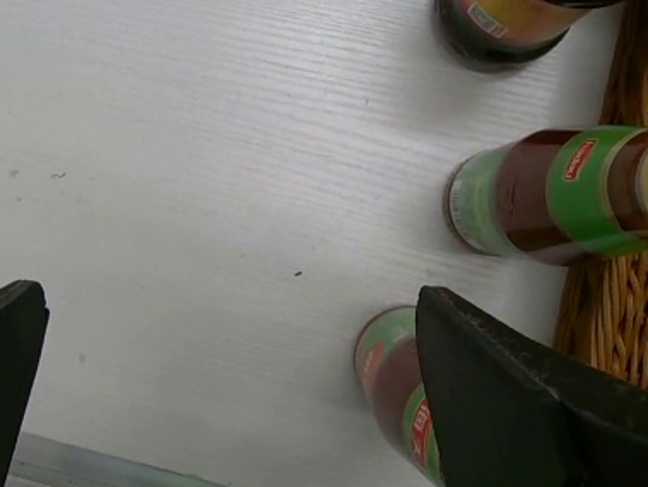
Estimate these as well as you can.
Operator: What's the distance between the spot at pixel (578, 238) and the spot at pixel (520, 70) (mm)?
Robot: Roughly 160 millimeters in a straight line.
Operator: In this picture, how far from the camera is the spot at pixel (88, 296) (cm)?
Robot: I'd say 34.2 centimeters.
